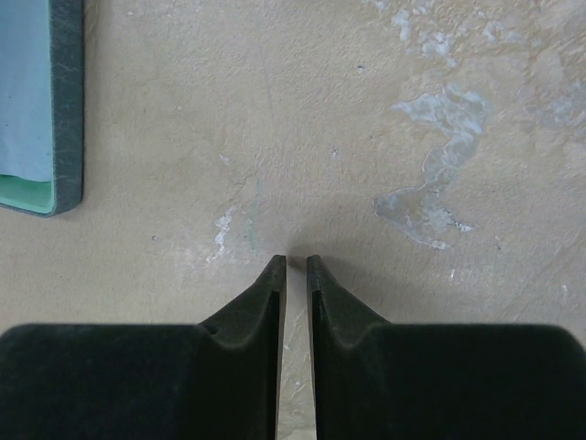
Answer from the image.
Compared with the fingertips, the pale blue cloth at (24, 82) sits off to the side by 117 mm left.
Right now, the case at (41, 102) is 130 mm from the gripper tips.
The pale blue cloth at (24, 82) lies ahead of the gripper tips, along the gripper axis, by 61 mm.
